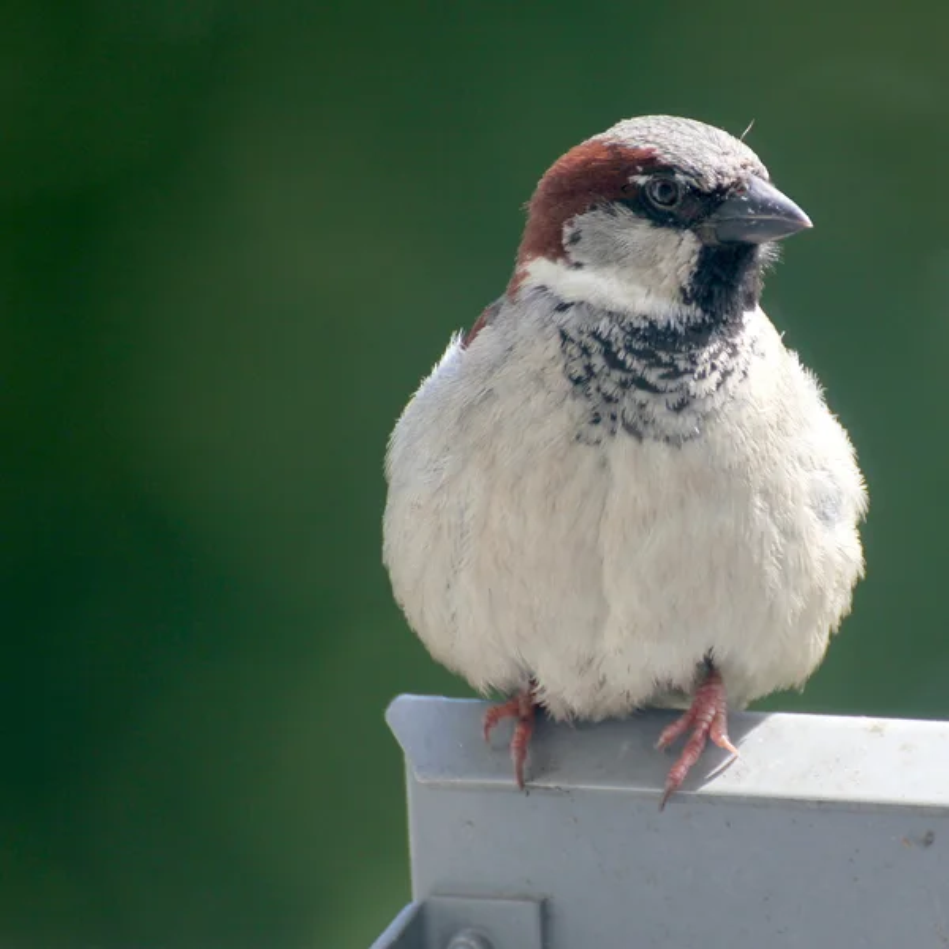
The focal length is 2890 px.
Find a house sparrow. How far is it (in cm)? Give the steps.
Location: (627, 457)
Edge pixels: (665, 116), (665, 799)
Size in pixels = 799 − 116 = 683 px
Actual size ≈ 10.0 cm
Depth = focal length × actual size / size in pixels = 2890 × 10.0 / 683 = 42.3 cm
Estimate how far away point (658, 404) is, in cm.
41.5
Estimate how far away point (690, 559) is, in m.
0.418
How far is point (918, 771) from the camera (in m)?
0.388
